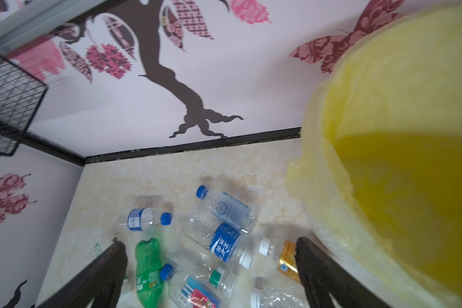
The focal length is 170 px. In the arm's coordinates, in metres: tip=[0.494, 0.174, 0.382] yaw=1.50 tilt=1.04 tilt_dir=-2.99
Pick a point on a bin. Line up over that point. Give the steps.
Bin: at (316, 167)
Going straight down, the gripper lands at: (263, 255)
Error right in the image ~ 0.078 m
Error up in the image ~ 0.061 m
Image right, in the arm's axes = (cos(yaw), sin(yaw)) = (cos(1.50), sin(1.50)) = (0.071, 0.997)
Image up, in the arm's axes = (-sin(yaw), cos(yaw)) = (-0.997, 0.071)
Move = error right * image right + error up * image up = 0.078 * (0.071, 0.997) + 0.061 * (-0.997, 0.071) = (-0.055, 0.082) m
Goal = tip + move = (0.494, 0.174) + (-0.055, 0.082) = (0.439, 0.256) m
Distance to move = sqrt((-0.055)**2 + 0.082**2) = 0.099 m
Already lined up (within 0.02 m)? 0.099 >= 0.02, so no
